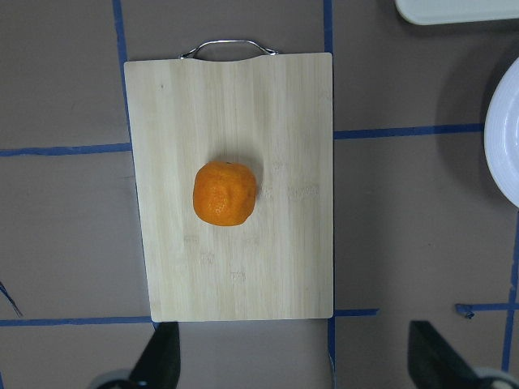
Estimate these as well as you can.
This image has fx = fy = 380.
1. What's the length of the vector from the plate at (501, 123) to the orange at (224, 192)? Tell me briefly.
~0.319 m
2. What does the orange at (224, 192) measure across? Tell me briefly.
Around 0.069 m, I'd say.
